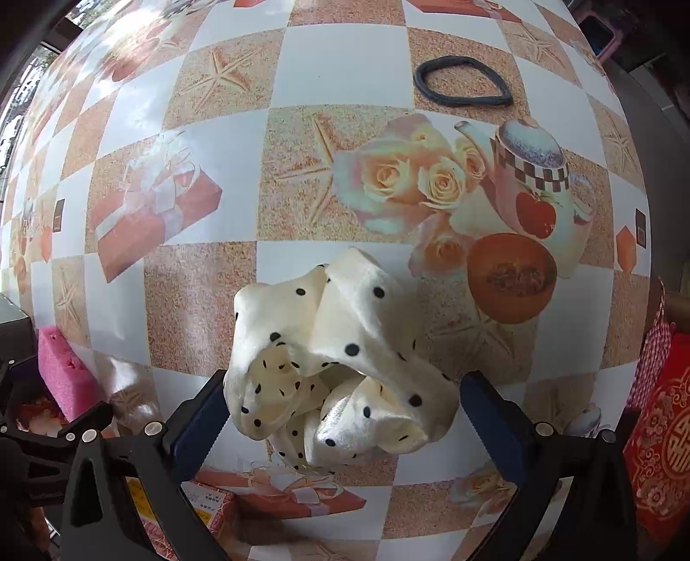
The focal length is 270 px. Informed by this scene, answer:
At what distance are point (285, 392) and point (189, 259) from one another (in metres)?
0.07

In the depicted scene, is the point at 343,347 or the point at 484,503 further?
the point at 484,503

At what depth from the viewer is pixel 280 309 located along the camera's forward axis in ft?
0.26

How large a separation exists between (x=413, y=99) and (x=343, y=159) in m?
0.04

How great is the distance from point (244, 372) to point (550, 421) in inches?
6.47

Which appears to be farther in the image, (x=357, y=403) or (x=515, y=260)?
(x=515, y=260)

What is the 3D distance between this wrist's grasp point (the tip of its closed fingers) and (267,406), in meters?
0.06

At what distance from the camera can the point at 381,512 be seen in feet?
0.39

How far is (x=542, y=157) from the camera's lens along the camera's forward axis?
0.09 m

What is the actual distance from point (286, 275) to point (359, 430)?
6.4 centimetres

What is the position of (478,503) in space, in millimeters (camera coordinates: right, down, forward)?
(86, 137, 118)

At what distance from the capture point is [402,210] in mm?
100

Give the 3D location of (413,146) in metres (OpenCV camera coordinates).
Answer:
(0.028, -0.062, 0.097)

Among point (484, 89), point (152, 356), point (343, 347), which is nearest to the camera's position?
point (343, 347)

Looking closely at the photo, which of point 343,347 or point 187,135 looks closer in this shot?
point 343,347

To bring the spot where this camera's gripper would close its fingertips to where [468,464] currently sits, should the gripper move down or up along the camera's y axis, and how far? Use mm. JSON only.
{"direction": "down", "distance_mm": 57}

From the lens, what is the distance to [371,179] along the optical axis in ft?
0.33

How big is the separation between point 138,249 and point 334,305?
0.11 meters

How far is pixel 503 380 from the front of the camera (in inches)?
4.25

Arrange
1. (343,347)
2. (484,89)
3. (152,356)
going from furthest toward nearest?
(152,356)
(484,89)
(343,347)

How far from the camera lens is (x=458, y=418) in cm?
11.0

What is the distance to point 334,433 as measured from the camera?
0.261 feet

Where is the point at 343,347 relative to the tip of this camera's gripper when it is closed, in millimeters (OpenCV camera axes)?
(-2, -23, -60)

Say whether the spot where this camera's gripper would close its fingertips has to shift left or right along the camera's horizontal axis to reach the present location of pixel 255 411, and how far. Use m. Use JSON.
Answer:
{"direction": "left", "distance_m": 0.032}

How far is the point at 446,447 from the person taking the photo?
0.11 m

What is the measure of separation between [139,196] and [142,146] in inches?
1.26

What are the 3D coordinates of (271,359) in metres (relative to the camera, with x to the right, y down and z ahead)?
(-0.024, 0.021, 0.080)
